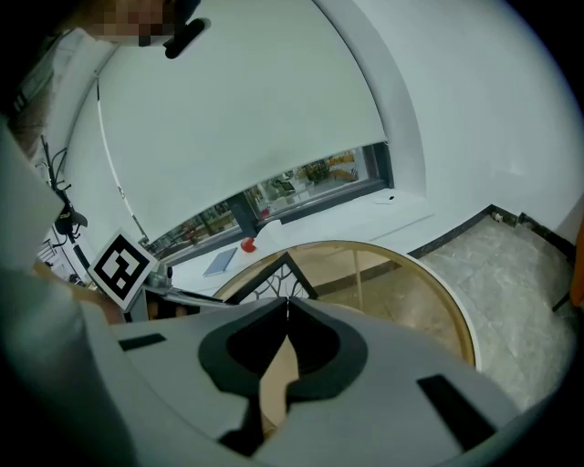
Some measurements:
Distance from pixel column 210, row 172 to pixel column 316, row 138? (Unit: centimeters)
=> 53 cm.
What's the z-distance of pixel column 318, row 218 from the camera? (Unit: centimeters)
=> 73 cm.
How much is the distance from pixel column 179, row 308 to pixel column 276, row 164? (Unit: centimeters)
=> 62 cm.
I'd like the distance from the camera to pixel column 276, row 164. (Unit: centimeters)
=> 59 cm.
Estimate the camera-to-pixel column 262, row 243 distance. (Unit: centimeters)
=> 64 cm.
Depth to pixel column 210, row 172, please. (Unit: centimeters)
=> 60 cm.
